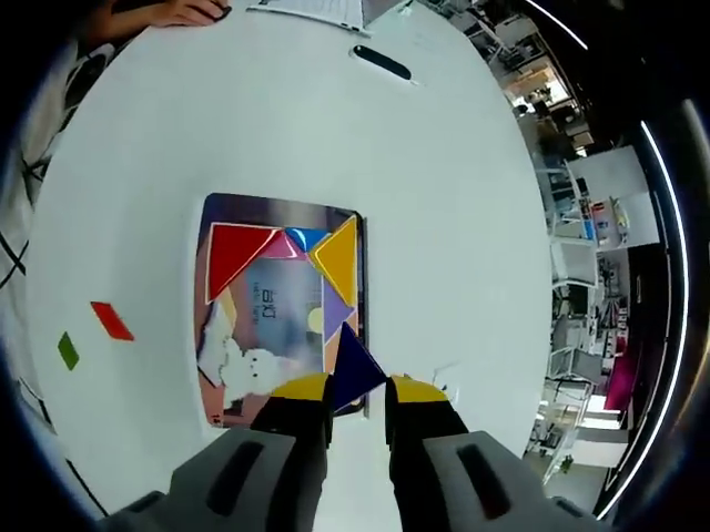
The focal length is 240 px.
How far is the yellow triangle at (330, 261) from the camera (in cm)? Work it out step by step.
Actual size ≈ 3.8 cm
Opposite edges: (313, 262), (354, 261)
Apparent size = √((354 − 313)² + (262 − 261)²) = 41 px
Distance from the camera = focal length × actual size ÷ apparent size = 240 × 3.8 ÷ 41 = 22.2 cm
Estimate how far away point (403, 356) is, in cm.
25.9
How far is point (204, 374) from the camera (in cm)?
14.1
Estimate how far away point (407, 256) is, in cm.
27.4
